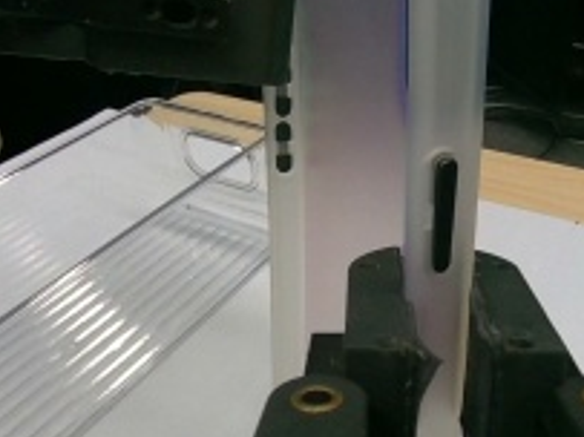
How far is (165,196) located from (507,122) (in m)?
1.525

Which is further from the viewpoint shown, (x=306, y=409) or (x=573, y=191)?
(x=573, y=191)

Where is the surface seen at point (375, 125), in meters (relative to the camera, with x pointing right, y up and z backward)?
(0.019, 0.021, -0.143)

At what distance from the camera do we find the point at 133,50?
0.386 feet

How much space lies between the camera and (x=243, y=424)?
10.55 inches

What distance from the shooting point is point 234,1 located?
12.2 centimetres

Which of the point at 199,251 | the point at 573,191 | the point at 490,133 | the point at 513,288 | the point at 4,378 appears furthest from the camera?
the point at 490,133

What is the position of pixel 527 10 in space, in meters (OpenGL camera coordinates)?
(0.604, 0.533, -1.567)

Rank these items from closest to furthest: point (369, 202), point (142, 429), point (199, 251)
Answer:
1. point (369, 202)
2. point (142, 429)
3. point (199, 251)

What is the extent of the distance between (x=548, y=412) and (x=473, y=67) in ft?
0.139

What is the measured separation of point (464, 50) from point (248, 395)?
23.3 cm

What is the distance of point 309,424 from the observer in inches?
2.56

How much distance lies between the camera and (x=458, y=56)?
7.3cm

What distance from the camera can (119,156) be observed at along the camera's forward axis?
48.4 cm

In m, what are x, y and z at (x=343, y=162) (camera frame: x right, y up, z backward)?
(0.013, 0.013, -0.148)

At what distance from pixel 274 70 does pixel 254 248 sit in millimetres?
244

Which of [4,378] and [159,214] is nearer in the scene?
[4,378]

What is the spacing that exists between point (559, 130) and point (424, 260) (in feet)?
5.727

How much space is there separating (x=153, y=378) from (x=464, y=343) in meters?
0.238

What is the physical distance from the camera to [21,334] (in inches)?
13.12

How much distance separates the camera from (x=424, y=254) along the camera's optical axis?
0.081 m

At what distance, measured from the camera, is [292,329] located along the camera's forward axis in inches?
6.52

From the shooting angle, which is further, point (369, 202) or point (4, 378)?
point (4, 378)
